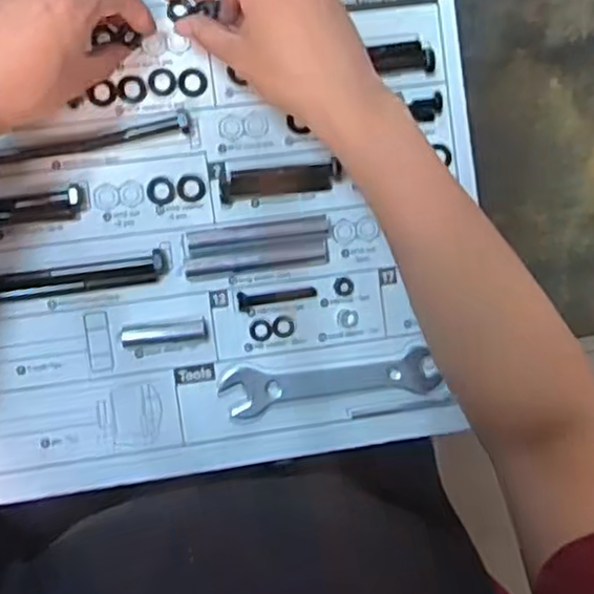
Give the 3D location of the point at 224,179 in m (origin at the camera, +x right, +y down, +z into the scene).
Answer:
(-0.050, -0.080, 0.481)

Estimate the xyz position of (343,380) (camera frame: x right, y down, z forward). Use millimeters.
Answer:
(33, 58, 500)

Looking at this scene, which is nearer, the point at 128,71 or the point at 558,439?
the point at 558,439

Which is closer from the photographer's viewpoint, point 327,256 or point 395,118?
point 395,118

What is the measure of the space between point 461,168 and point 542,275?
97 mm

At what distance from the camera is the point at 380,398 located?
0.506 metres

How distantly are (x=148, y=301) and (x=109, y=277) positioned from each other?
31 mm

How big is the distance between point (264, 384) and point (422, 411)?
11.5 centimetres

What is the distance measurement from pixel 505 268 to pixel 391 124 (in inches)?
4.13

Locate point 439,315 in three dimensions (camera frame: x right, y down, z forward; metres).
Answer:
(0.084, 0.011, 0.424)

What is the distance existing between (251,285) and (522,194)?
0.672 ft

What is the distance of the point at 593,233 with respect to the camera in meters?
0.519

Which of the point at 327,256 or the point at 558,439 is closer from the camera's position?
the point at 558,439

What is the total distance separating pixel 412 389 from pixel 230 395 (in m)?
0.129

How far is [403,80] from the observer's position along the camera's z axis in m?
0.494

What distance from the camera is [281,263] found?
0.491m

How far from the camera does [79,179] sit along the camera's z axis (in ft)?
1.551

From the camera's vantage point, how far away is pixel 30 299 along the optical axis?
1.549ft

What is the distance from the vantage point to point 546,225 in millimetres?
515

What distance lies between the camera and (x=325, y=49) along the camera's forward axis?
1.281ft

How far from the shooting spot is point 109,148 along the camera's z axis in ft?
1.559
